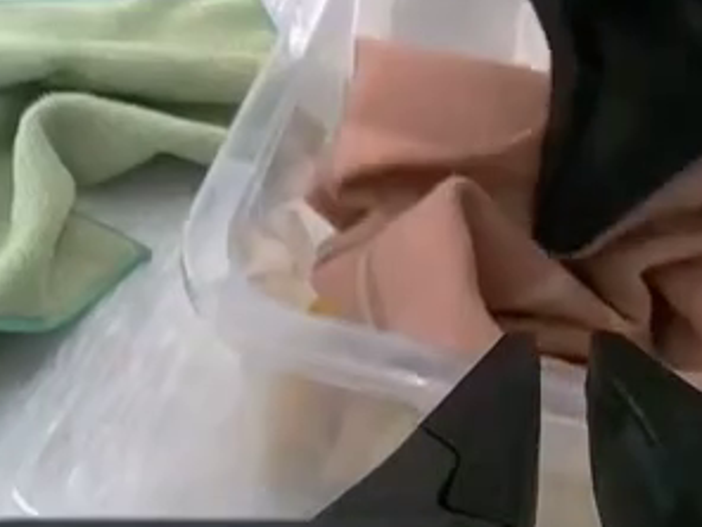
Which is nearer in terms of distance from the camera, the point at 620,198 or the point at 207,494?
the point at 620,198

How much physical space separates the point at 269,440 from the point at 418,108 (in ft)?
0.539

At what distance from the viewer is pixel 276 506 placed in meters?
0.311

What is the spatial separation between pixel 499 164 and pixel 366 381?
7.9 cm

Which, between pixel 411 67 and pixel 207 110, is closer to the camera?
pixel 411 67

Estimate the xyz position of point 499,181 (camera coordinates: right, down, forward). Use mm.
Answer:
(44, -24, 223)

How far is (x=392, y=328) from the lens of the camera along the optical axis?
194 millimetres

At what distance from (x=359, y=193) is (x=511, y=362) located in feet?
0.452

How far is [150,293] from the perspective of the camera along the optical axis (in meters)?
0.363

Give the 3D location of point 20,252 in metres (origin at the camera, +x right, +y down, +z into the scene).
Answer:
(-0.122, -0.005, 0.317)

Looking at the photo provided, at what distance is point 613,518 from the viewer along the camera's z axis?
0.085 meters

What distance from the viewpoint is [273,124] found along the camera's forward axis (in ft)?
0.726

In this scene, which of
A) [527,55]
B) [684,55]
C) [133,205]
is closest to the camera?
[684,55]

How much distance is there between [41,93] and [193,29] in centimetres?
11.7

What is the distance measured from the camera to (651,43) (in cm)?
16.9

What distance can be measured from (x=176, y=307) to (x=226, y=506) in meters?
0.094

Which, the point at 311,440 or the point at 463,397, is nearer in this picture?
the point at 463,397

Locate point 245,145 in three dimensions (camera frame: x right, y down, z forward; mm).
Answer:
(-27, -32, 215)

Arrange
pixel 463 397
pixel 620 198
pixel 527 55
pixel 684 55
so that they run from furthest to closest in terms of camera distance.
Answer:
pixel 527 55 → pixel 620 198 → pixel 684 55 → pixel 463 397

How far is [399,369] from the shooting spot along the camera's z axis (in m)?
0.181

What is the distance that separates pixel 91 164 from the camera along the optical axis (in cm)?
37.4

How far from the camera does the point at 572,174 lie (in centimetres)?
20.8

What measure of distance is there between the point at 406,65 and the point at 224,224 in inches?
2.91
